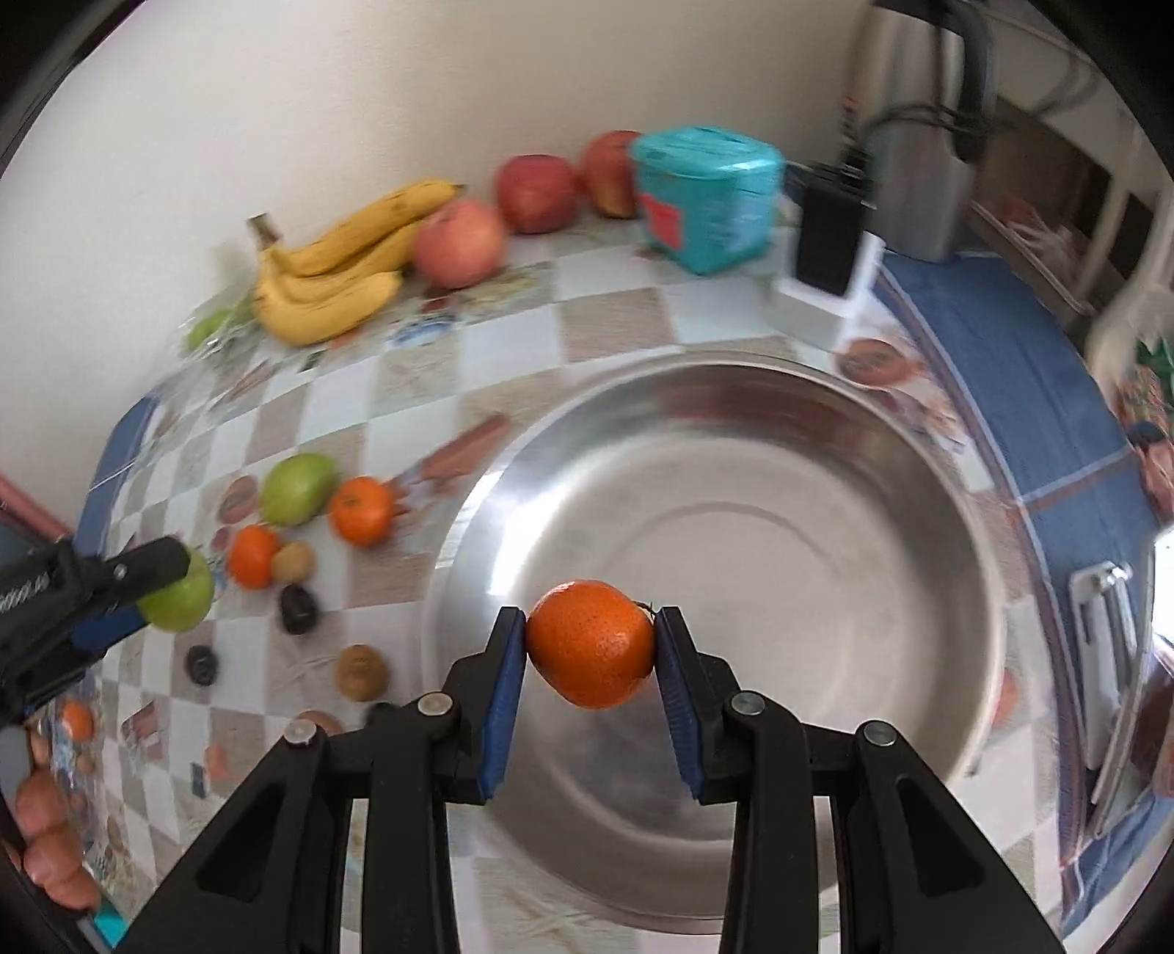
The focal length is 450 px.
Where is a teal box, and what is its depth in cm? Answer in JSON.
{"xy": [706, 187], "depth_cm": 20.4}
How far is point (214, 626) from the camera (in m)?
0.23
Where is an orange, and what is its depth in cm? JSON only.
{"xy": [588, 641], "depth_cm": 10.6}
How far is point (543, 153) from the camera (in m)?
0.33
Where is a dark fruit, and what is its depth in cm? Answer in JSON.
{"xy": [299, 607], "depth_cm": 19.6}
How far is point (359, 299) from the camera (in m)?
0.30
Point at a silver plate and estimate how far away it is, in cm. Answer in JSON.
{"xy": [743, 492], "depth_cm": 19.6}
